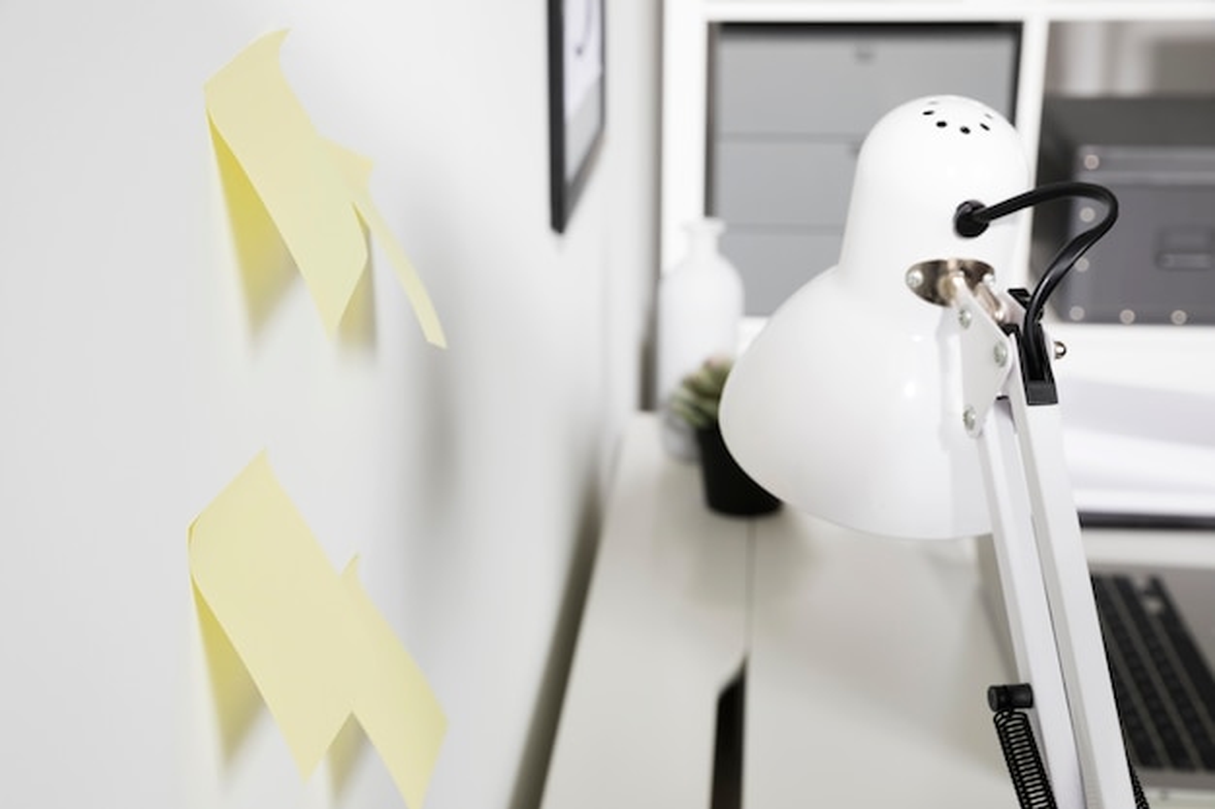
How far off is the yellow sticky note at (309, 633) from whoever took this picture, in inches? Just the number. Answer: 27.7
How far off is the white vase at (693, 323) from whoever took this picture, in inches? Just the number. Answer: 67.8
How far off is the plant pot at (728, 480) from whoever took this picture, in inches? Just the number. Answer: 59.8
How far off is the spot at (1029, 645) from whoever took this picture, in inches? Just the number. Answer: 29.5
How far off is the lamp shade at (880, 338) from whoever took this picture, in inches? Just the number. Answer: 32.4
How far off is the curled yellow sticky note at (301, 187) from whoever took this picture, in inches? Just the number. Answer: 27.3
